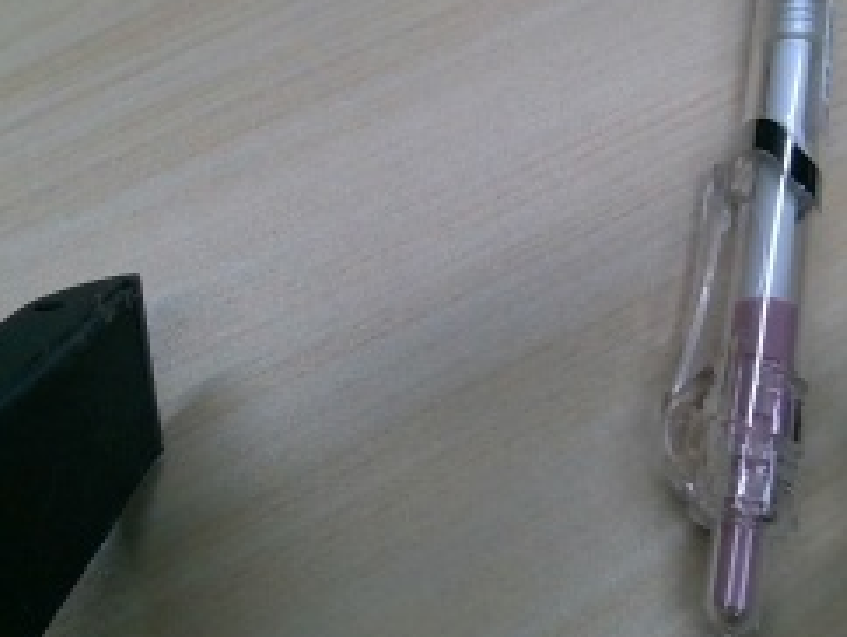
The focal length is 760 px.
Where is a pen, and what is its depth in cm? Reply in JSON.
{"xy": [764, 285], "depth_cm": 10.4}
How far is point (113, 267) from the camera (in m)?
0.111
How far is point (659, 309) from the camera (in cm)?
10.9
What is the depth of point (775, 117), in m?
0.114
